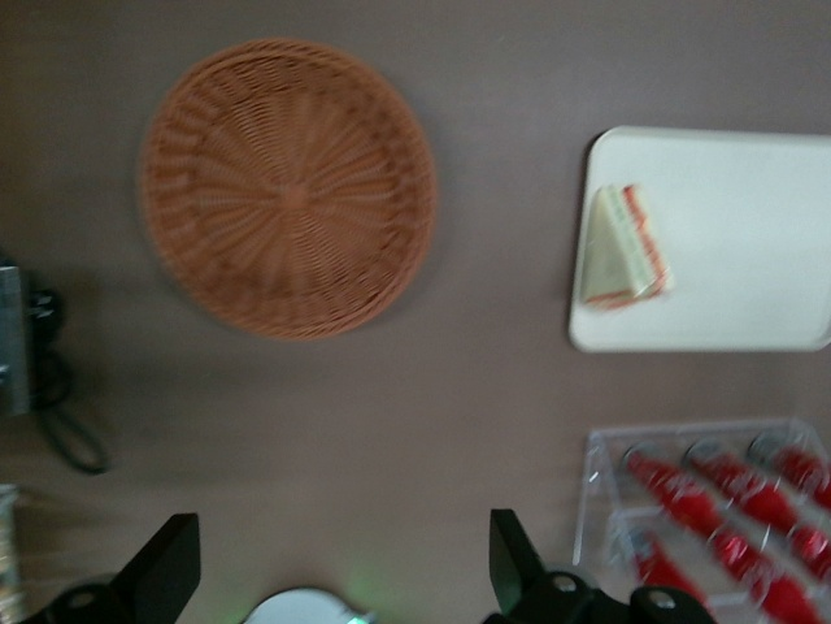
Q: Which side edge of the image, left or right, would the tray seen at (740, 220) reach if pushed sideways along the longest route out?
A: left
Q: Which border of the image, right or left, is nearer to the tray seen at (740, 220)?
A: right
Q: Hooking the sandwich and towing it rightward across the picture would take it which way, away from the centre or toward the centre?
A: away from the centre
